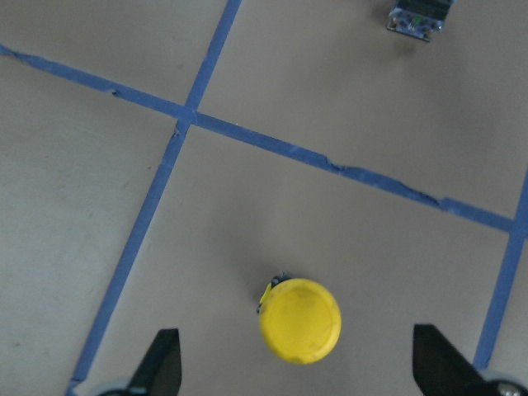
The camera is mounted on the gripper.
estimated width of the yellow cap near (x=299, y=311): 45 millimetres
